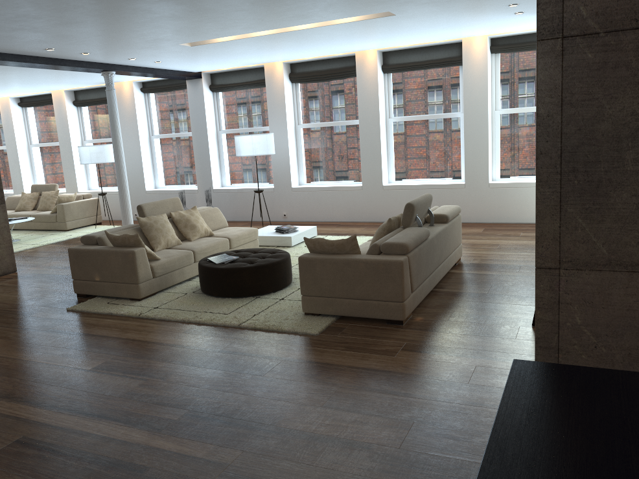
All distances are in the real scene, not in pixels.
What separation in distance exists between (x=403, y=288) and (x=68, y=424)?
2.76 m

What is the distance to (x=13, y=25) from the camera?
5.95m

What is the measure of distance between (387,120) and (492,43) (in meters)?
2.16

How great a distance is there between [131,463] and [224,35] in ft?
18.9

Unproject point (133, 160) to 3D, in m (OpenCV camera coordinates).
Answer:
(-4.09, -1.73, 12.59)

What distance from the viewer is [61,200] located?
1183 centimetres

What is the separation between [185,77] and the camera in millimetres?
11181

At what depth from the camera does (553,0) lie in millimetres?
2425

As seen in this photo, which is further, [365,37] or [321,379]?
[365,37]

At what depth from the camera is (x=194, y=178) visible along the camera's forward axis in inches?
489

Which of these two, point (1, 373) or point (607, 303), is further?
point (1, 373)

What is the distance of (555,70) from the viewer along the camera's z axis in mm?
2475

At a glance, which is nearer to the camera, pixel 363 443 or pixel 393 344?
pixel 363 443

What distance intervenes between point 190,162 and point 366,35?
5.57 meters

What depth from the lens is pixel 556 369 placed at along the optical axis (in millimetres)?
1788

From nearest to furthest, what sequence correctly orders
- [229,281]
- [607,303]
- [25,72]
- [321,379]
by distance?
[607,303], [321,379], [229,281], [25,72]

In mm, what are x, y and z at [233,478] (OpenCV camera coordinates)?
(-439, 1221, 2933)

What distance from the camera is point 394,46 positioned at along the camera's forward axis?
31.1 feet

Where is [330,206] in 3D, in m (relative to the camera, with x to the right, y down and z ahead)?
(0.21, -0.62, 10.82)

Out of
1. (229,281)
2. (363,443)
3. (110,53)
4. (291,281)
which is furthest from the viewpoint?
(110,53)

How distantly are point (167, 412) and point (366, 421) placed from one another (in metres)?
1.29

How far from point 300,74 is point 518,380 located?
9772mm

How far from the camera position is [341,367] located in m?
4.21
